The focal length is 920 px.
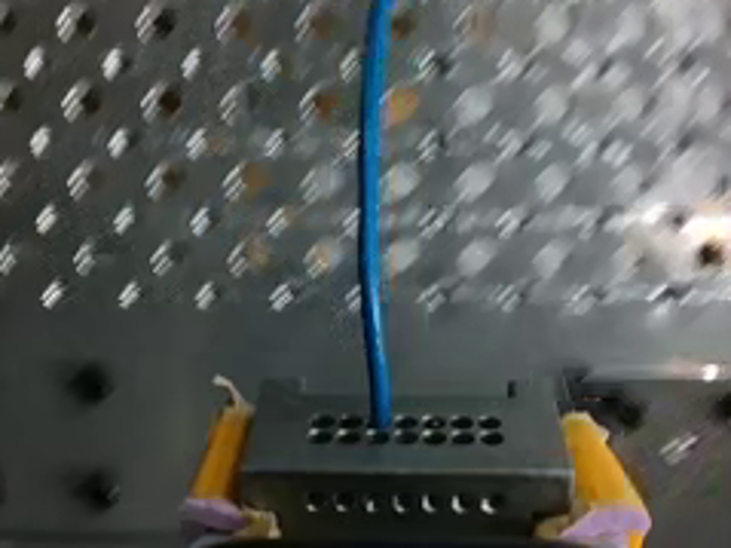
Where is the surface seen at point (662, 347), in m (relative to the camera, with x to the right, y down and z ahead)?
(0.078, 0.019, 0.239)

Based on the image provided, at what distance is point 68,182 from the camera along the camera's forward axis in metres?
0.24

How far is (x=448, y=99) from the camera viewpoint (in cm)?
23.5

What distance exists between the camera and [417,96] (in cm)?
23.5

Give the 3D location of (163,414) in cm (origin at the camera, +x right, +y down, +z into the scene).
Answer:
(-5.4, 3.8, 24.7)

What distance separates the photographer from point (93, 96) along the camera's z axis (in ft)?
0.78

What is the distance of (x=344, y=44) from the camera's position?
0.23 meters

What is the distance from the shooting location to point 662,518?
0.24 meters

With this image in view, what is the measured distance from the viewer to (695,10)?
23.0 cm

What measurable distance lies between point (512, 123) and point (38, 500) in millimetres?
162

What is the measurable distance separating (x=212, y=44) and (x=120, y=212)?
0.05m

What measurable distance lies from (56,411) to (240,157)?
0.276ft

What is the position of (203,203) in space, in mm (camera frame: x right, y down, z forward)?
(-42, -18, 240)

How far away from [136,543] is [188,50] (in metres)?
0.13

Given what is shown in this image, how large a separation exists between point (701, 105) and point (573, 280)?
0.05 metres

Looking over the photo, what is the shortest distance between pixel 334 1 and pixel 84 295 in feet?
0.33

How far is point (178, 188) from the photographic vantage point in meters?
0.24

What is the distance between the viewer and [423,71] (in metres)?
0.23
